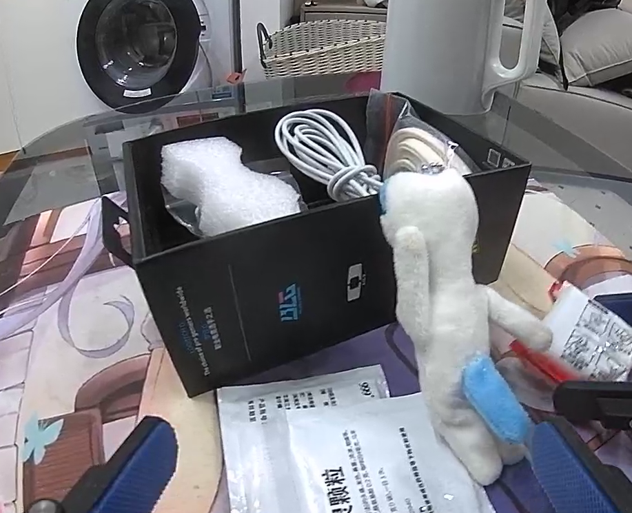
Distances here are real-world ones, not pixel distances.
- the spot at column 155, row 224 / the spot at column 601, row 142 distance: 1420 millimeters
- farther item, the spot at column 601, row 142 vs the spot at column 549, row 484: the spot at column 601, row 142
- camera-to-spot at column 155, row 224 distance: 217 millimeters
- distance from camera to the spot at column 165, row 317: 141 millimeters
- line length the spot at column 504, row 479 to the spot at column 115, row 103: 1486 millimeters
- Euclidean the spot at column 549, row 484–the spot at column 165, row 317: 131 millimeters
- the spot at column 623, row 61 observed depth: 1018 millimeters
